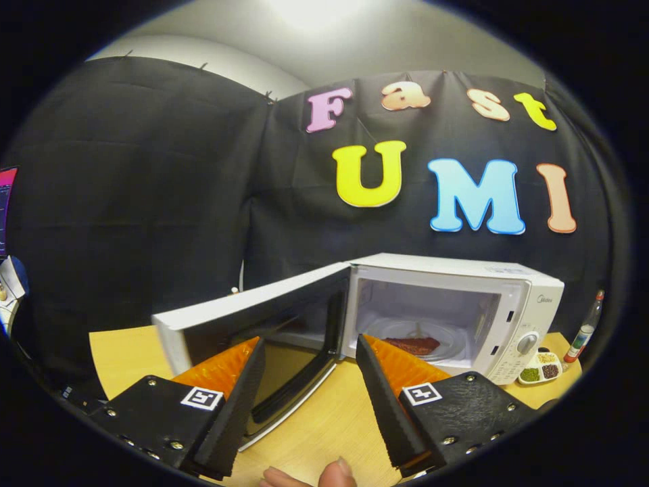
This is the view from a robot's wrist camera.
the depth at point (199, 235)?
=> 34.9 in
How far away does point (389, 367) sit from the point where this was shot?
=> 3.9 in
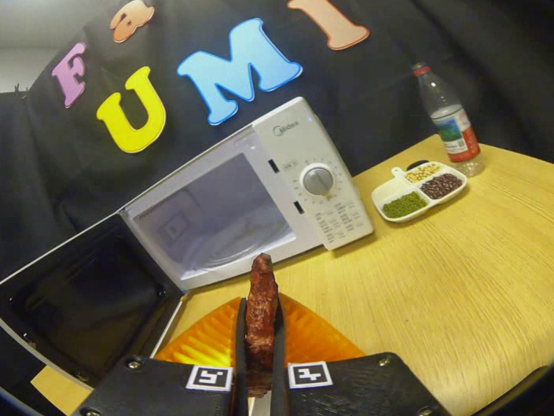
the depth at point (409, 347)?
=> 6.7 in
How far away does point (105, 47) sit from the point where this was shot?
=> 27.2 in
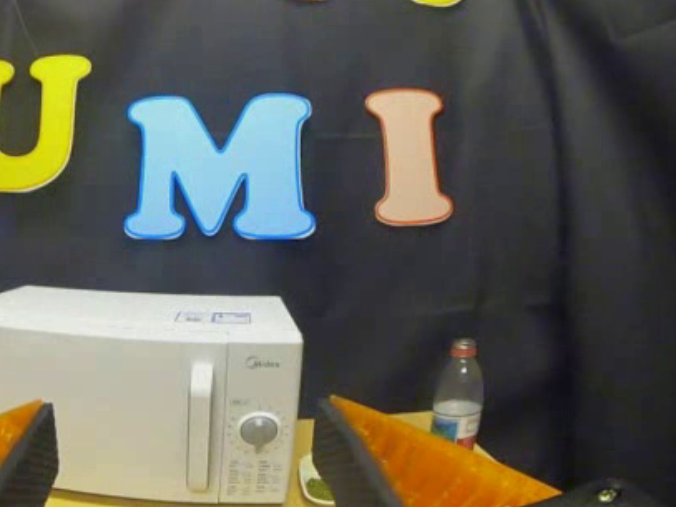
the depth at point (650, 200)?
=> 33.3 in
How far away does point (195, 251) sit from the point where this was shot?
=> 36.4 in
